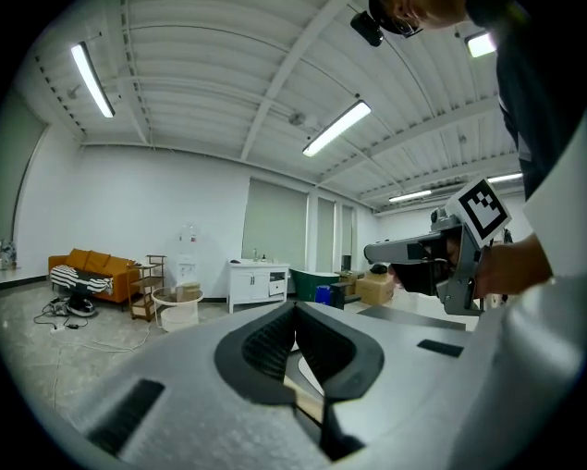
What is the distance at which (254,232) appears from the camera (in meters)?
2.858

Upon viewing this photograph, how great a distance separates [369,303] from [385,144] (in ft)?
10.494

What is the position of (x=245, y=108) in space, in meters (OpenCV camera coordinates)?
(-0.696, -1.828, 1.547)

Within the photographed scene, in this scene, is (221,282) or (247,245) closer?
(221,282)

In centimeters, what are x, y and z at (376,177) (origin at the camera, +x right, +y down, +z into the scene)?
(216.9, -150.9, 317.2)

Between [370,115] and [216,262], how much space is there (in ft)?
11.526

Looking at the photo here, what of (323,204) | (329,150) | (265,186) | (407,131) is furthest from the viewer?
(323,204)

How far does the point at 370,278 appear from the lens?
9.698ft

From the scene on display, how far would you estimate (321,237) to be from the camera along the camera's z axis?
3801mm

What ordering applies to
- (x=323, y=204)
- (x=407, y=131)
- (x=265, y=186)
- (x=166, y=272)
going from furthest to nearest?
(x=323, y=204), (x=265, y=186), (x=166, y=272), (x=407, y=131)

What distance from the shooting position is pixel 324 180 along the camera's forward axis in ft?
10.949

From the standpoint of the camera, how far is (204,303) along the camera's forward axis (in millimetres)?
2117

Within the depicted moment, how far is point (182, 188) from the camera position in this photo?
2153 millimetres

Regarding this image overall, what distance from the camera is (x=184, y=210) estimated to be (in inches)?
85.16

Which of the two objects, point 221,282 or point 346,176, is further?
point 346,176

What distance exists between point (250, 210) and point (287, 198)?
985 mm

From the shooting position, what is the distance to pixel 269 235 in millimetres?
3027

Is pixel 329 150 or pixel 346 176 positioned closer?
pixel 329 150

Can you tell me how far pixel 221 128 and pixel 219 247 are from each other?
7.026 feet

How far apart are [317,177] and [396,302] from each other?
12.050 feet

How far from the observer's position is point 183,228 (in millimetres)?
1815

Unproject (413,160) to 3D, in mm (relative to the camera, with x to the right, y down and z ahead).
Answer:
(2550, -1580, 2202)

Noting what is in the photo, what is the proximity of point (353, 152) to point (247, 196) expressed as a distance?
235.0 centimetres
